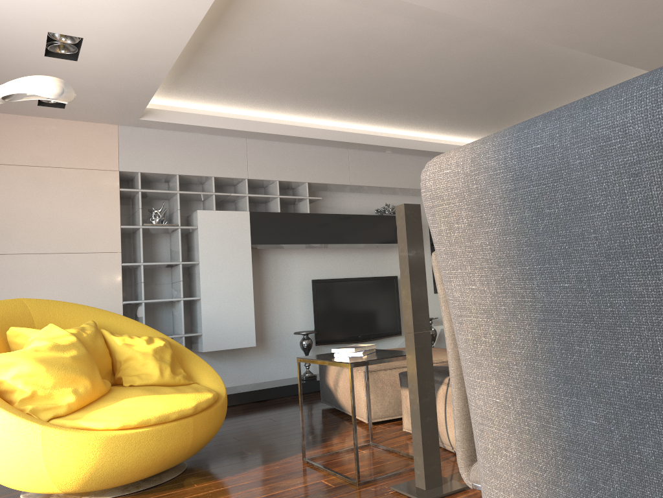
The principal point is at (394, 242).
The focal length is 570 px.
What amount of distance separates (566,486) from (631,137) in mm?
256

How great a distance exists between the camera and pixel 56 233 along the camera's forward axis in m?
4.55

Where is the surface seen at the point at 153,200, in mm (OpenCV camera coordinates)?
(-2256, -405, 5333)

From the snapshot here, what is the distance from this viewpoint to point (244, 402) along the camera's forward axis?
202 inches

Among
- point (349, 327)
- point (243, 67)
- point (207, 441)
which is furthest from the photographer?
point (349, 327)

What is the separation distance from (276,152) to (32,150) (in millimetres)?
2075

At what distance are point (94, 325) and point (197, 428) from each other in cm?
100

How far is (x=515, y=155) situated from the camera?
0.40 metres

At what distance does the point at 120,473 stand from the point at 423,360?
1.47 meters

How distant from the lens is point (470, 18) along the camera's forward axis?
3460 mm

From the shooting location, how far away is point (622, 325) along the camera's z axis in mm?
356

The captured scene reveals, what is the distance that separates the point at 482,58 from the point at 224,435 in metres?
3.41

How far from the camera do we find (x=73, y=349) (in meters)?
2.90

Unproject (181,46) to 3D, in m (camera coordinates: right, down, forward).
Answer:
(-1.32, -1.23, 3.55)

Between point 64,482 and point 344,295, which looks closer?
point 64,482

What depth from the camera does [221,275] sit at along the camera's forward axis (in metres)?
5.24

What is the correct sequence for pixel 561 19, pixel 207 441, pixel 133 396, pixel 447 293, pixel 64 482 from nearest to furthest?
pixel 447 293 → pixel 64 482 → pixel 133 396 → pixel 207 441 → pixel 561 19

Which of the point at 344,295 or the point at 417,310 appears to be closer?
the point at 417,310

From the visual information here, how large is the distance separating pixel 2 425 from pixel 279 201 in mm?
3538

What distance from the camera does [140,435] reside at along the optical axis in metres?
2.64

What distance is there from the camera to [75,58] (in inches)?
144

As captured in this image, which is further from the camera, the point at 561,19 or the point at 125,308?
the point at 125,308

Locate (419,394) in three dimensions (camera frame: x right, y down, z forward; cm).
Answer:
(11, 66, 250)
